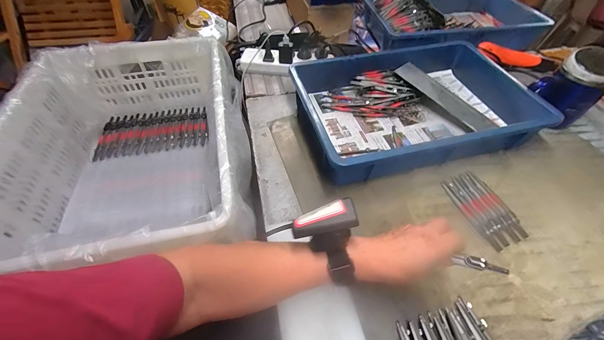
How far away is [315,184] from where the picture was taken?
18.58 inches

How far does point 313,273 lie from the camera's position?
283 millimetres

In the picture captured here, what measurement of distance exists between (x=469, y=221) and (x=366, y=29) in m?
0.66

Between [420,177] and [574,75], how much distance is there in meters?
0.34

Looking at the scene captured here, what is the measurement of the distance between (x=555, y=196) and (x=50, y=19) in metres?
1.80

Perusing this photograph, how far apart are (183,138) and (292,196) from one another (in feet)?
1.15

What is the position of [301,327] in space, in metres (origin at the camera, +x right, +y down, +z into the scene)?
(-0.001, 0.182, 0.315)

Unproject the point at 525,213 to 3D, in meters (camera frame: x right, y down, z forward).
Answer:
(0.359, 0.070, 0.438)

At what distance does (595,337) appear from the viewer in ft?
1.01

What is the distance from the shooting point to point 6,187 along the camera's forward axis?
406mm

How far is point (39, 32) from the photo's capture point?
1.16 m

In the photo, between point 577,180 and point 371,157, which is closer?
point 371,157

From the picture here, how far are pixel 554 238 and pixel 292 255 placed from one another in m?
0.41

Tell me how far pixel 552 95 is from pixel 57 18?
69.85 inches

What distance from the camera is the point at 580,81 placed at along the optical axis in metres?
0.50

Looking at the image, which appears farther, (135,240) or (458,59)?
(458,59)

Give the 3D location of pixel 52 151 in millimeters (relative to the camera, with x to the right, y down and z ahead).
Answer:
(-472, -34, 515)

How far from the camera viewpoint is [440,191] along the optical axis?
0.46 metres

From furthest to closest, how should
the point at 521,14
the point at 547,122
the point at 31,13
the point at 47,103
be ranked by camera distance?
1. the point at 31,13
2. the point at 521,14
3. the point at 47,103
4. the point at 547,122

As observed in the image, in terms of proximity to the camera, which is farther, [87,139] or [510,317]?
[87,139]

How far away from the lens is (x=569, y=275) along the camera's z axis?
37.9 cm

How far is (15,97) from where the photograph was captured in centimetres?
45.2

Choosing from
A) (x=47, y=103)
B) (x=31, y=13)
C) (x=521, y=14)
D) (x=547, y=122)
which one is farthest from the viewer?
(x=31, y=13)
